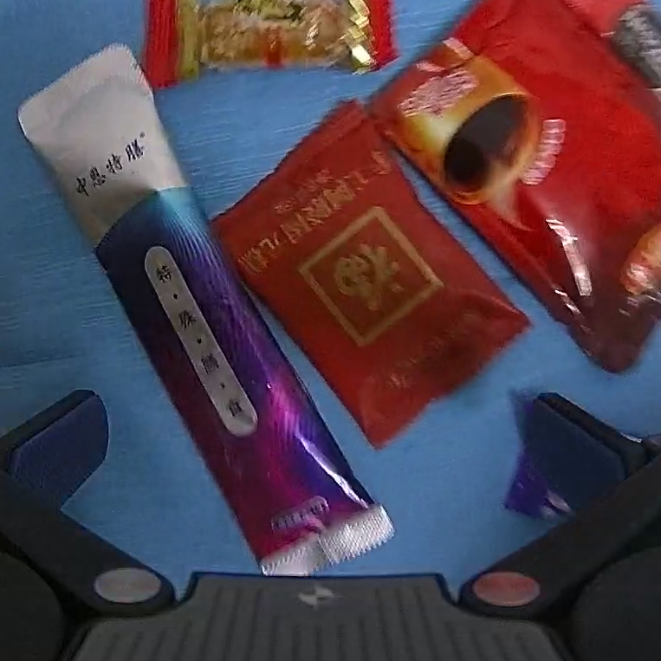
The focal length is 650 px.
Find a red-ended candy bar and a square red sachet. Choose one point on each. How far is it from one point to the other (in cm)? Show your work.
Red-ended candy bar: at (266, 32), depth: about 17.4 cm
Square red sachet: at (366, 270), depth: about 17.3 cm
Offset in the image plane: about 7.2 cm
Depth offset = 17.4 - 17.3 = 0.1 cm
Straight-line distance = sqrt(offset in the image plane^2 + depth offset^2) = sqrt(7.2^2 + 0.1^2) = 7.2 cm
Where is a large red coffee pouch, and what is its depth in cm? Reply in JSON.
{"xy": [547, 175], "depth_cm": 17.7}
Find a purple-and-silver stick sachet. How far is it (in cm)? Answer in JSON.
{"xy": [201, 305], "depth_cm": 16.8}
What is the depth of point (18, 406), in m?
0.18
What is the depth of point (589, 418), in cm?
11.4
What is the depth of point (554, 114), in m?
0.18
